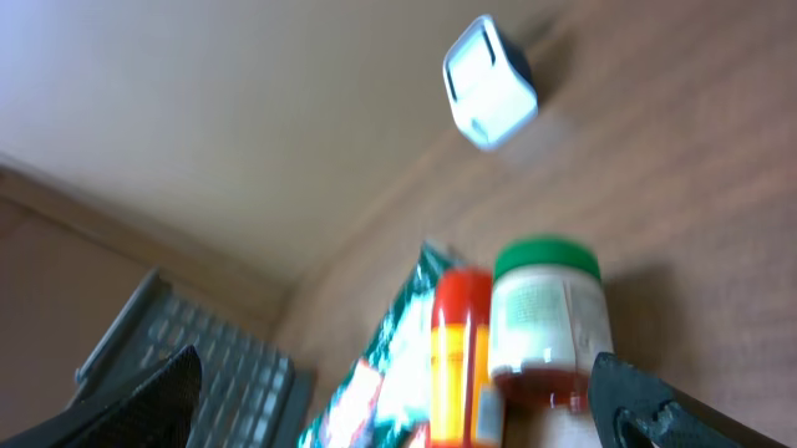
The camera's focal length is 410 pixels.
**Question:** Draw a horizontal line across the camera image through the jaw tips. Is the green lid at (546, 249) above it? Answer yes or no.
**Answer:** Yes.

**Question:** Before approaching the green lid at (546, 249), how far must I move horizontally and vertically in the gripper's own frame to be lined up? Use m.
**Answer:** right 0.088, down 0.041

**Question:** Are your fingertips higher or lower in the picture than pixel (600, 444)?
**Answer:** Higher.

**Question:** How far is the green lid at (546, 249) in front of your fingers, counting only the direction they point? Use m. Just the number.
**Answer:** 0.138

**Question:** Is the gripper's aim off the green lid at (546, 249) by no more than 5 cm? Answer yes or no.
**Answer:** No.

